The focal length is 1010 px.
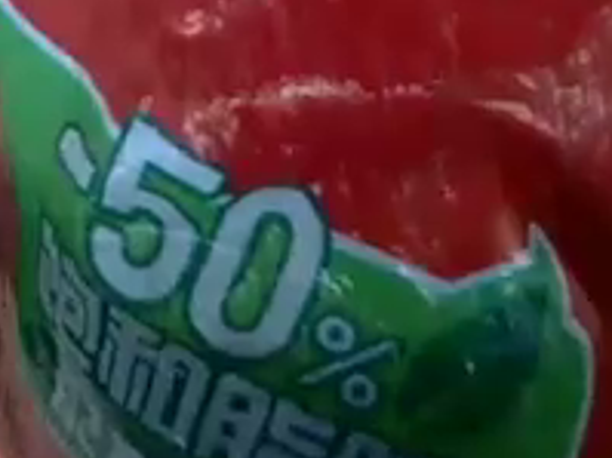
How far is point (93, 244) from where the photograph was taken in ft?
0.237

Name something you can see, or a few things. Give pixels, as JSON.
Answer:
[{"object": "chip bag", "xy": [336, 75]}]

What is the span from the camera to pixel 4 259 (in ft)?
0.275

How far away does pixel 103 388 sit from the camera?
0.248 feet

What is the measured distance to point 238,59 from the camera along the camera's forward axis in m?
0.067

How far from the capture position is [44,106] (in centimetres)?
7.2
